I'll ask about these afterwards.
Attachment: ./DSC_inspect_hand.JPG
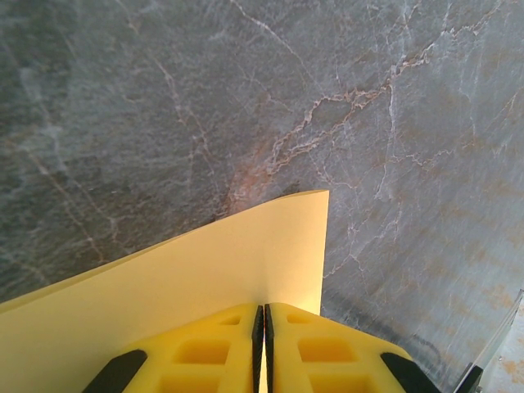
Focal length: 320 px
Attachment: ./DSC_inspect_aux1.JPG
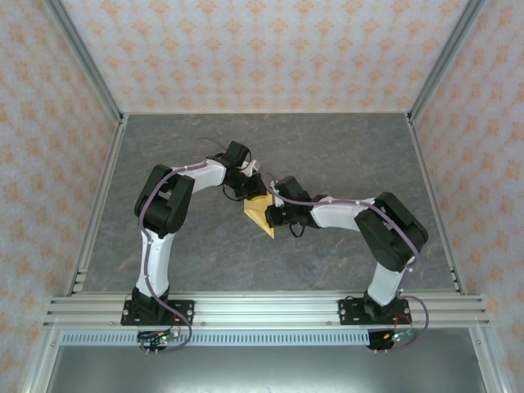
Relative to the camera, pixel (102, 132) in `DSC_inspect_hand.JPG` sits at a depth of 52 millimeters.
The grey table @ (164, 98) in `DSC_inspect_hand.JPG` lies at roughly 57 millimeters from the camera.
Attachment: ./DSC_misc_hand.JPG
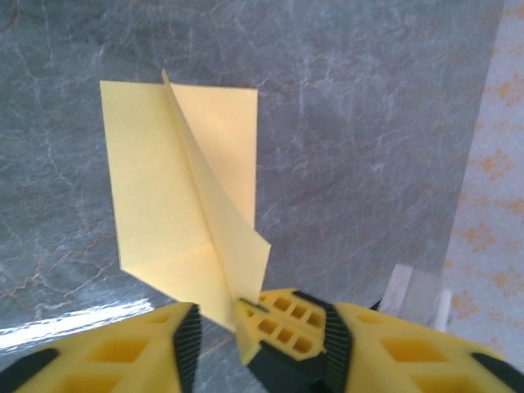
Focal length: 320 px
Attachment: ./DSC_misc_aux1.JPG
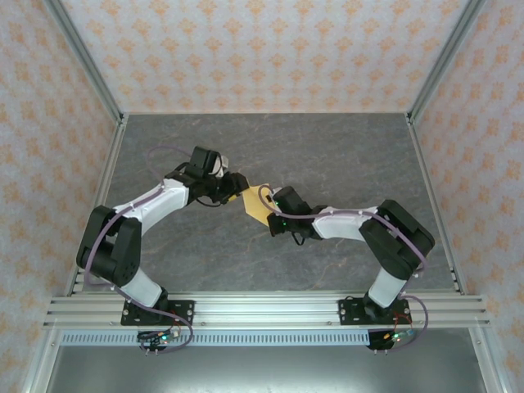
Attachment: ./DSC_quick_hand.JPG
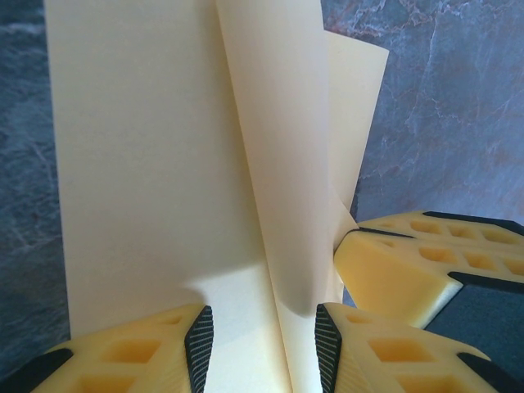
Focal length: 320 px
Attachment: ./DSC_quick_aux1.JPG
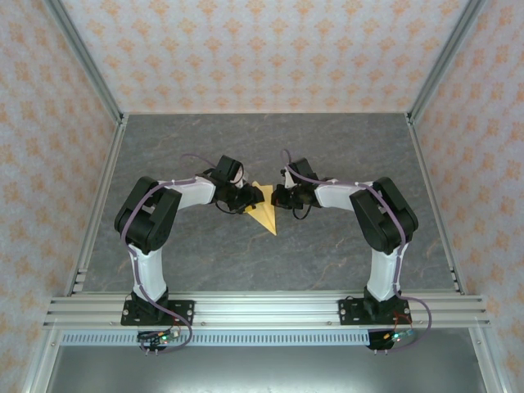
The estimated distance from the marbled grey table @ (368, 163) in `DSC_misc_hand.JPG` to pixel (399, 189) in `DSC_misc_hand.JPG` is 96 millimeters.
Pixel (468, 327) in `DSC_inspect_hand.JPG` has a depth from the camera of 326 millimeters.
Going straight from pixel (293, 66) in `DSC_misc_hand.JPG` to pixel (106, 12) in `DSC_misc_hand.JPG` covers 128 millimeters.
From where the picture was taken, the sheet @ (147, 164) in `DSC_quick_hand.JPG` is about 67 millimeters away.
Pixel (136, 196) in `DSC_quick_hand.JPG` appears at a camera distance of 67 millimeters.
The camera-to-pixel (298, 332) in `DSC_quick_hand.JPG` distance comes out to 116 millimeters.
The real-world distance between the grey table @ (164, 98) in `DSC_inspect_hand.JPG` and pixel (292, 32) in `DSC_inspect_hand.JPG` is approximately 34 millimeters.
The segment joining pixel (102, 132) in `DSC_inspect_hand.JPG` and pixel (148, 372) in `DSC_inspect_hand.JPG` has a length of 42 millimeters.
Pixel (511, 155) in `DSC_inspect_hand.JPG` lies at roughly 224 millimeters from the camera.
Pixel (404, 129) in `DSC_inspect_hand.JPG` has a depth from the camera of 116 millimeters.
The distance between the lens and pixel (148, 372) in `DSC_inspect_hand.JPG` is 56 millimeters.
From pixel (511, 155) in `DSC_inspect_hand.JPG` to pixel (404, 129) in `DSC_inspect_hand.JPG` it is 165 millimeters.
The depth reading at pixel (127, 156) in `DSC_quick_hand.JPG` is 63 millimeters.
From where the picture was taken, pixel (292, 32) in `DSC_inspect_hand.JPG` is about 71 millimeters away.
